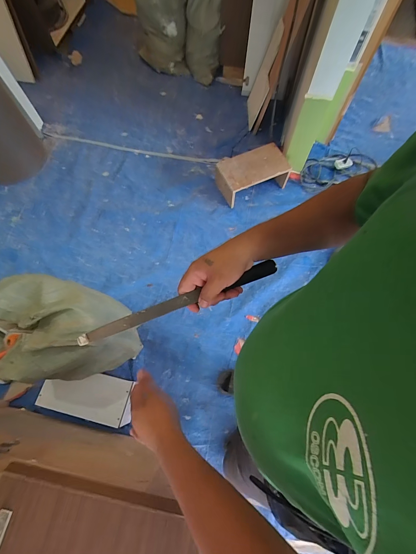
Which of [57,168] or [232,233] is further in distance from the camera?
[57,168]

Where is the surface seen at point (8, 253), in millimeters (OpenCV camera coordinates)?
(-1091, -129, 1467)

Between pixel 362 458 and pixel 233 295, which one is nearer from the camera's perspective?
pixel 362 458

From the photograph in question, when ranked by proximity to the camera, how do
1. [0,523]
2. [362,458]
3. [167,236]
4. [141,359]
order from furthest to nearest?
[167,236], [141,359], [0,523], [362,458]

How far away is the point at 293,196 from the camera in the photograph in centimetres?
159.7

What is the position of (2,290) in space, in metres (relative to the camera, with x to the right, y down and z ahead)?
(-0.640, 0.042, 0.833)

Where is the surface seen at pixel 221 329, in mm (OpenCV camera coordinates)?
(68, 268, 1359)

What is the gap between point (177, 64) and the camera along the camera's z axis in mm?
1870

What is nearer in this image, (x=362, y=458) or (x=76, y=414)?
(x=362, y=458)

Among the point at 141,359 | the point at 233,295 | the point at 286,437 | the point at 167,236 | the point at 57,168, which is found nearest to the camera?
the point at 286,437

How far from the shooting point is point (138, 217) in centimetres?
159.4

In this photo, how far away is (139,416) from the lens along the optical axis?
407mm

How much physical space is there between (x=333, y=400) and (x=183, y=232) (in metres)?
1.397

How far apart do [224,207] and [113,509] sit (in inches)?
56.20

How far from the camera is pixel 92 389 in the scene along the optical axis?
1.110 m

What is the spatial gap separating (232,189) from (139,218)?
0.575 metres

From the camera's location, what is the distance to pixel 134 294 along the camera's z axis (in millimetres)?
1427

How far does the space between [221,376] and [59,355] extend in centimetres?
69.0

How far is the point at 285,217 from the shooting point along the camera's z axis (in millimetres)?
429

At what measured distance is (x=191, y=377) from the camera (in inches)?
50.58

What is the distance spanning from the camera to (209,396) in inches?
49.41

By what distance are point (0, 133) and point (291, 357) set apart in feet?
6.659

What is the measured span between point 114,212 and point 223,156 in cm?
77.8
